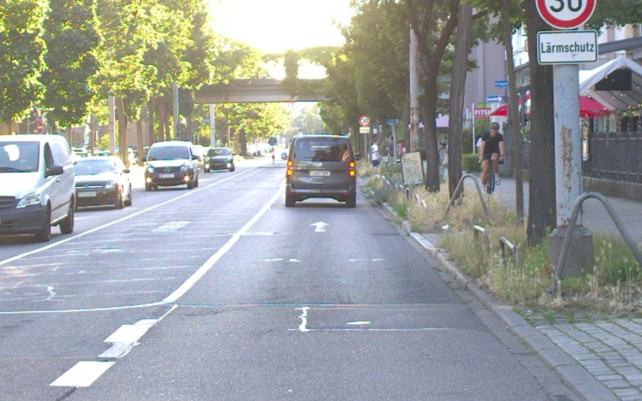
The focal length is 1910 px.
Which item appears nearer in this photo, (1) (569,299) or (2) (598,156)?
(1) (569,299)

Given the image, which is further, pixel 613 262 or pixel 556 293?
pixel 613 262

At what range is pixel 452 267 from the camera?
77.9 feet

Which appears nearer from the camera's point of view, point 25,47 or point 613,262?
point 613,262

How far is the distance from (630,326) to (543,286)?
2995 mm

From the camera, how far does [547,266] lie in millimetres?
19712

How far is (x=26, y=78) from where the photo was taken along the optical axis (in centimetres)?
5722

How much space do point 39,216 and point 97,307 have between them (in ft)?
49.9

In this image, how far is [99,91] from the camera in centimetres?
7036

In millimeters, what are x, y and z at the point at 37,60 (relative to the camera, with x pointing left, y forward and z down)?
(8547, 57471, -4182)

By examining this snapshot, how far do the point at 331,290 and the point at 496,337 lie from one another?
5181 mm

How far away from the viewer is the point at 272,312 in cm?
1745

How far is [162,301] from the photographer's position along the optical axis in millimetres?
18604

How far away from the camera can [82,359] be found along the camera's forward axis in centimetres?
1366

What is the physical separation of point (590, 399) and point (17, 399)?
3.42 meters

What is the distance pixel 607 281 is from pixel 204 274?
20.0ft

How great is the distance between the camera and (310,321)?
16.5 meters

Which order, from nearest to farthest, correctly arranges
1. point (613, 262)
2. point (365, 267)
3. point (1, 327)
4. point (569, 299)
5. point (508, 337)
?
point (508, 337), point (1, 327), point (569, 299), point (613, 262), point (365, 267)

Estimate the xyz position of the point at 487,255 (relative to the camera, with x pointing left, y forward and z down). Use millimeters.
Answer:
(-1943, 22402, 636)

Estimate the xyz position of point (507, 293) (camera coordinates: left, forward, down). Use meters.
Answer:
(-1.83, 18.81, 0.90)

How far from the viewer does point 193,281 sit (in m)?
21.6

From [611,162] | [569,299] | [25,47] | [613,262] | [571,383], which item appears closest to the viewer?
[571,383]

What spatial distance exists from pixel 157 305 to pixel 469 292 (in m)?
3.35
